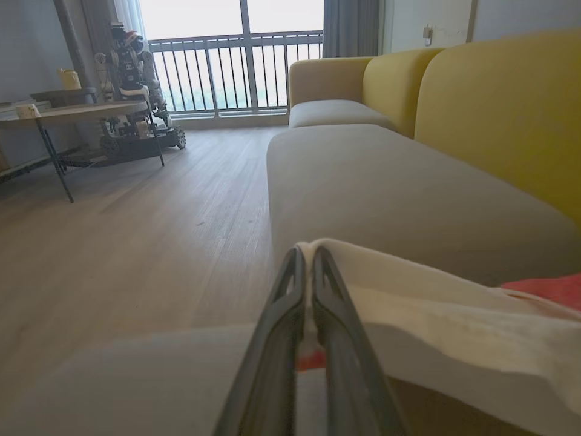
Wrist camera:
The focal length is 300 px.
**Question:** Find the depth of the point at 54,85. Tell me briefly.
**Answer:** About 7.3 ft.

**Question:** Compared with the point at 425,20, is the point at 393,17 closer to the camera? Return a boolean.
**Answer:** False

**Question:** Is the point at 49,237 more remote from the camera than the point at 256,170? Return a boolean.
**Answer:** False

